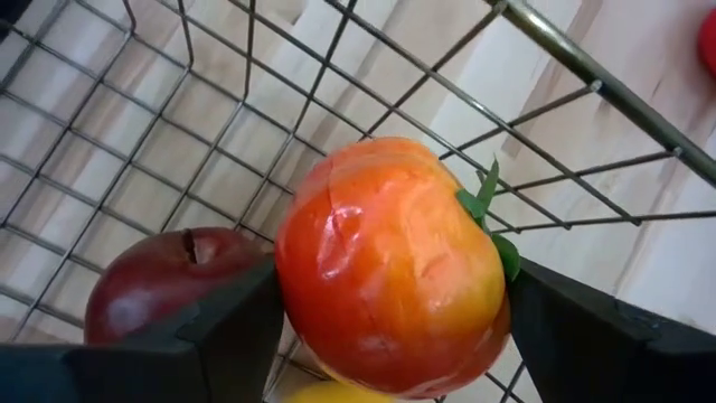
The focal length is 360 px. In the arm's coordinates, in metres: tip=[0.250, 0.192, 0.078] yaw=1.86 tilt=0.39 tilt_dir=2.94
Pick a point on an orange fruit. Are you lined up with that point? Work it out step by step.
Orange fruit: at (386, 263)
Where the gripper would land: (394, 268)
Gap right in the picture ≈ -0.010 m
Gap up in the picture ≈ 0.006 m
Picture right, in the arm's axes = (cos(yaw), sin(yaw)) = (cos(1.86), sin(1.86)) = (-0.285, 0.958)
Picture up, in the arm's axes = (-sin(yaw), cos(yaw)) = (-0.958, -0.285)
Move = gap right × picture right + gap up × picture up = -0.010 × (-0.285, 0.958) + 0.006 × (-0.958, -0.285) = (-0.003, -0.011) m
New position = tip + move = (0.250, 0.192) + (-0.003, -0.011) = (0.247, 0.181) m
Length of the move = √((-0.003)² + (-0.011)²) = 0.011 m
Lined up (within 0.02 m)? 0.011 < 0.02, so yes
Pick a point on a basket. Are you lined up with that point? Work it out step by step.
Basket: at (582, 61)
Where the gripper would land: (394, 268)
Gap right in the picture ≈ 0.033 m
Gap up in the picture ≈ 0.051 m
Picture right, in the arm's axes = (cos(yaw), sin(yaw)) = (cos(1.86), sin(1.86)) = (-0.285, 0.958)
Picture up, in the arm's axes = (-sin(yaw), cos(yaw)) = (-0.958, -0.285)
Move = gap right × picture right + gap up × picture up = 0.033 × (-0.285, 0.958) + 0.051 × (-0.958, -0.285) = (-0.058, 0.017) m
New position = tip + move = (0.250, 0.192) + (-0.058, 0.017) = (0.192, 0.209) m
Length of the move = √((-0.058)² + 0.017²) = 0.060 m
Lined up (within 0.02 m)? 0.060 ≥ 0.02, so no
